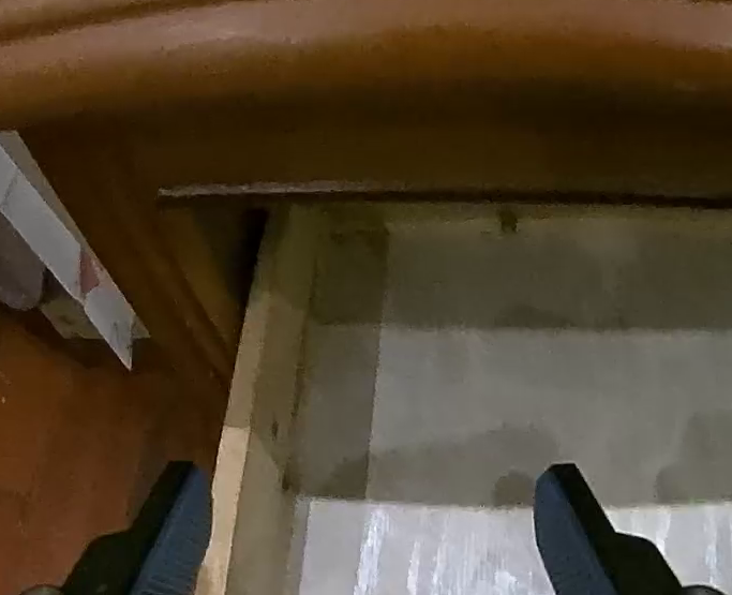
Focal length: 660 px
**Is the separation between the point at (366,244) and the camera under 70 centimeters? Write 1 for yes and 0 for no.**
1

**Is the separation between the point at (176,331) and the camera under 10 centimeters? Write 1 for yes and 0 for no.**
0

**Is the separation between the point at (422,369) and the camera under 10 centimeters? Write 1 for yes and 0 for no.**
0

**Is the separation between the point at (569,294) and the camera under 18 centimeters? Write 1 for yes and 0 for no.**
0

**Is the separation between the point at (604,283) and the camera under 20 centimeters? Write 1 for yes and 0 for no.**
0

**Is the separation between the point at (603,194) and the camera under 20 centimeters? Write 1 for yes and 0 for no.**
1

